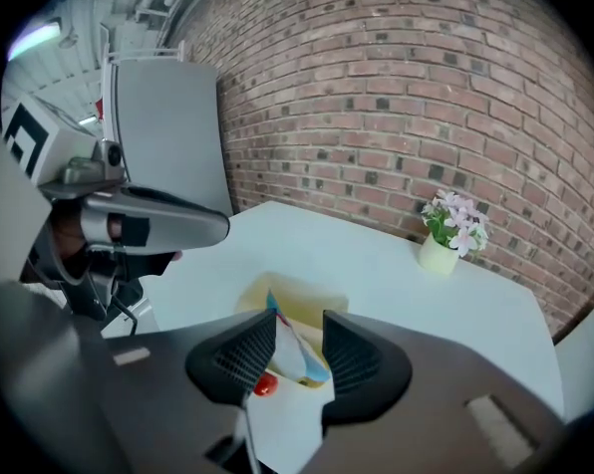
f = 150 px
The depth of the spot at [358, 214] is 0.52 m.
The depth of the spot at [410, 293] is 0.27 m.
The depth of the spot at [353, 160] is 0.44 m.
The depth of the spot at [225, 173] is 0.89 m.
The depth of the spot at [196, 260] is 0.37 m.
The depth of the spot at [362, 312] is 0.24 m.
